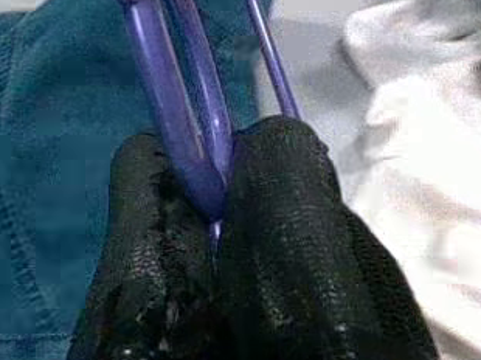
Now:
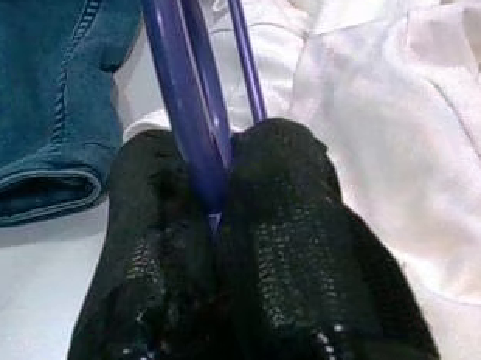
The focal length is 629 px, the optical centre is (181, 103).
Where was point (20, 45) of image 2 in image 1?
hidden
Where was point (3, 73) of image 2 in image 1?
hidden
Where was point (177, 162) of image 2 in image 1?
on the gripper
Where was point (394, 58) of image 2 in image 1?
out of view
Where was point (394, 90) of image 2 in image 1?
out of view
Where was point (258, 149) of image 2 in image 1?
on the gripper
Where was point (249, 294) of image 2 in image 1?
on the gripper
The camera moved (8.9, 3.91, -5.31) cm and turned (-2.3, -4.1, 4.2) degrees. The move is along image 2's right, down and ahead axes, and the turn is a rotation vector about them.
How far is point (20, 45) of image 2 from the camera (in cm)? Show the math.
Match in image 1: hidden, so can't triangulate
Estimated depth ~ 34.4 cm
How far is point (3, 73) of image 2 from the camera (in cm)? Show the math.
Match in image 1: hidden, so can't triangulate
Estimated depth ~ 33.0 cm
